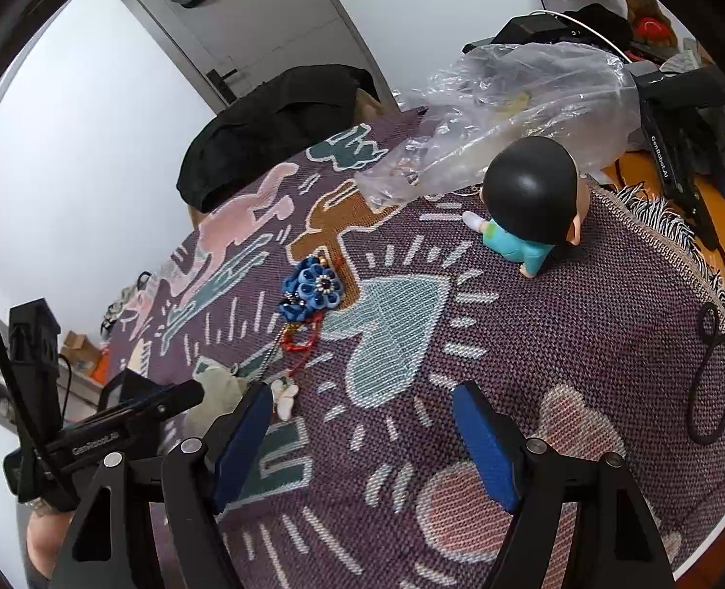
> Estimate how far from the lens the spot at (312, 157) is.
41.0 centimetres
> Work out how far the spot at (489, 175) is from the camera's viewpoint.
14.6 centimetres
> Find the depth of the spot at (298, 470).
16.9 centimetres
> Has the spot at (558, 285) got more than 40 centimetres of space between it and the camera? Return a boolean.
False
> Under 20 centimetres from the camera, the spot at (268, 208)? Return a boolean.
False
